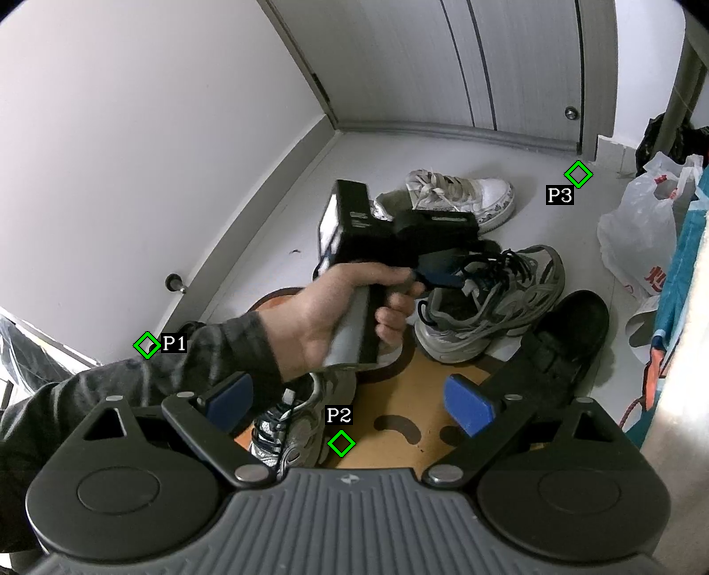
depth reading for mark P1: 67.8cm.
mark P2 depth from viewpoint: 48.5cm.
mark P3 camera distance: 54.2cm.
